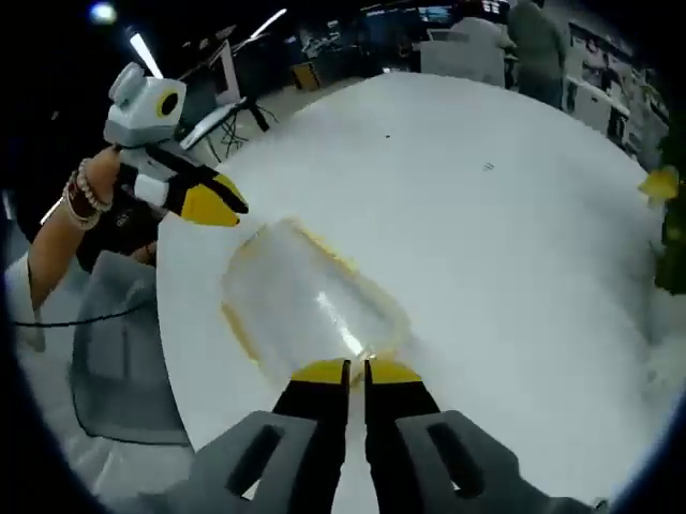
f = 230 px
- How far into the scene is point (489,215), counting from the camera (cm)? Digits only.
= 26.3
- Of the white table at (482,214) and point (535,349), which has the smaller depth?
= point (535,349)
- How far is point (444,262) to the white table at (482,214) (cm)? Digits only.
= 9.9
- Find which of point (431,76) and point (444,262) lies farther from the camera.
= point (431,76)
- How far from the camera would you say point (546,244) is (cm)? Digits only.
= 21.7
- How far is point (546,244) from point (431,76) (cm)? Digits only.
= 93.7
